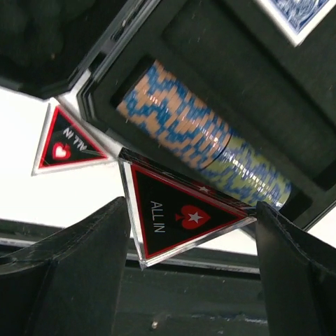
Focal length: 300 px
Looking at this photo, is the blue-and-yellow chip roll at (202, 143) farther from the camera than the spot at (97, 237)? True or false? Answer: true
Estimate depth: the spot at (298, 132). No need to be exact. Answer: 23 cm
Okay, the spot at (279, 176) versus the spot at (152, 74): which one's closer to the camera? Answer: the spot at (152, 74)
